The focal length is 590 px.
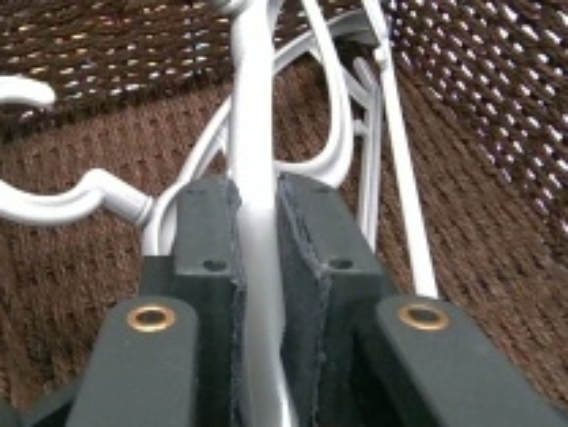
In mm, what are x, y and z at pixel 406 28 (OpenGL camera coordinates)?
(71, 111, -363)

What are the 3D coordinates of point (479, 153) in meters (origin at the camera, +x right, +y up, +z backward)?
(0.103, 0.032, -0.334)

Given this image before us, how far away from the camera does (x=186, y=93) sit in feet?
1.165

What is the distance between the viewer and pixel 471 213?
1.022ft

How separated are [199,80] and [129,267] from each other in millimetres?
134

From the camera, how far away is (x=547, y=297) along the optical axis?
0.937ft

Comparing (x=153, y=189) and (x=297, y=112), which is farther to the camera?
(x=297, y=112)

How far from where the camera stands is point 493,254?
29.9cm

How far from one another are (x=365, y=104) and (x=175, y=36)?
11.5cm

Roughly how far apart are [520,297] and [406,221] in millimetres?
59

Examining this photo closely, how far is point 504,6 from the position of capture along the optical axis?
0.288m

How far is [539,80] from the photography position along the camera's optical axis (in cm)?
28.2

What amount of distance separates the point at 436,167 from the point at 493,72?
55mm

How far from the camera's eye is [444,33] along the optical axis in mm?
335

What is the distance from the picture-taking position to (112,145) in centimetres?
32.9

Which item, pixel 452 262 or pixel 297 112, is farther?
pixel 297 112

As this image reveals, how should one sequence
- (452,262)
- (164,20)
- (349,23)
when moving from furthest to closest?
1. (349,23)
2. (164,20)
3. (452,262)
